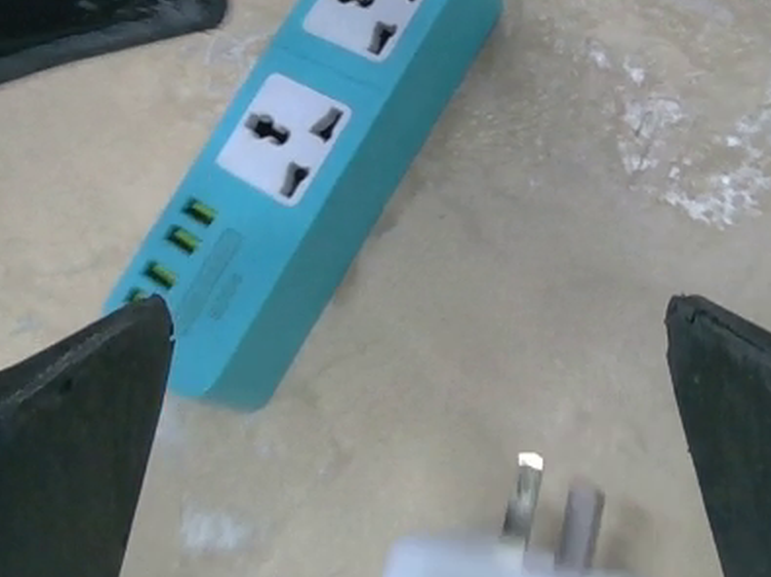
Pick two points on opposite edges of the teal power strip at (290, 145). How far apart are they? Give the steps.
True span ≈ 5.6 cm
Edge pixels: (229, 108), (386, 204)
Span in the image = √((386 − 229)² + (204 − 108)²) = 184 px
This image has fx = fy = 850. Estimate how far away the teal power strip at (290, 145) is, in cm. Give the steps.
Distance = focal length × true span ÷ span in the image = 850 × 5.6 ÷ 184 = 25.9 cm
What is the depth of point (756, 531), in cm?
10.9
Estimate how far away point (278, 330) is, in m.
0.245
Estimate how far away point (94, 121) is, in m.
0.323
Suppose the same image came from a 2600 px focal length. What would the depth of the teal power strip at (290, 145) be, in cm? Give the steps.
Distance = focal length × true span ÷ span in the image = 2600 × 5.6 ÷ 184 = 79.1 cm
